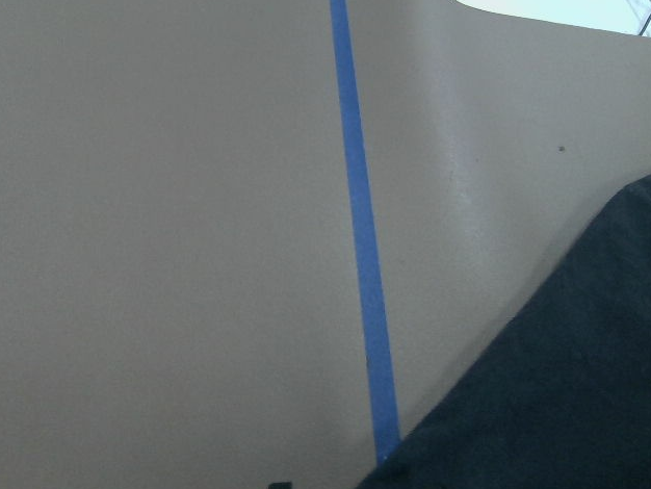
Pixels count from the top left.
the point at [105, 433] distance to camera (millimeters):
158
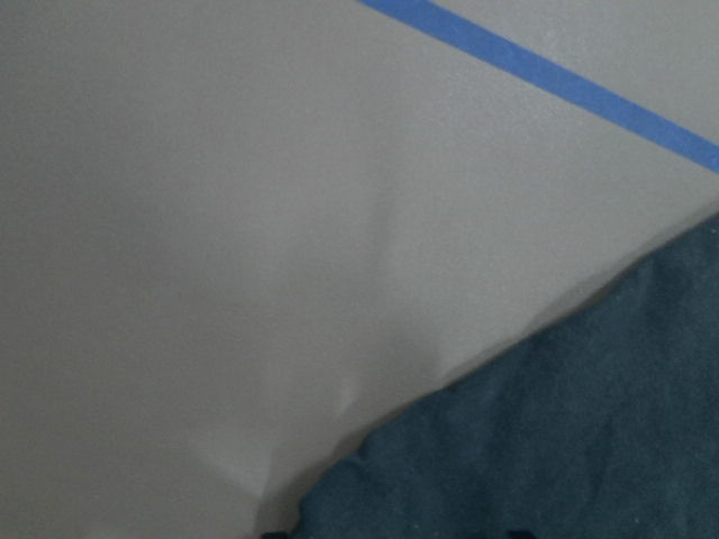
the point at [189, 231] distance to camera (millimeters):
144
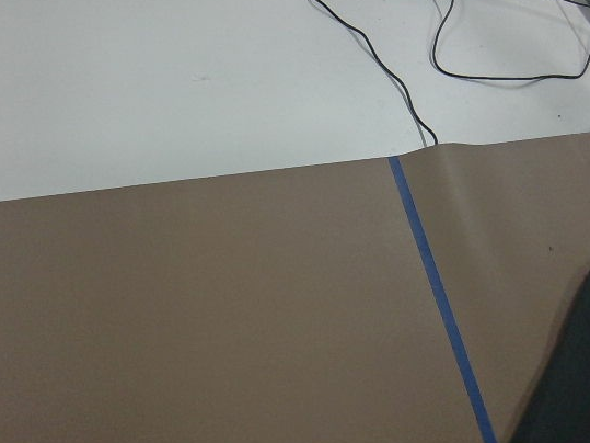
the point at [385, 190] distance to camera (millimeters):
461
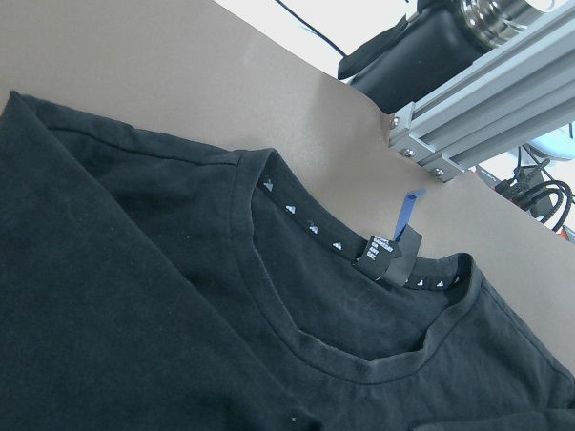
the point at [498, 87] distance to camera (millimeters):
273
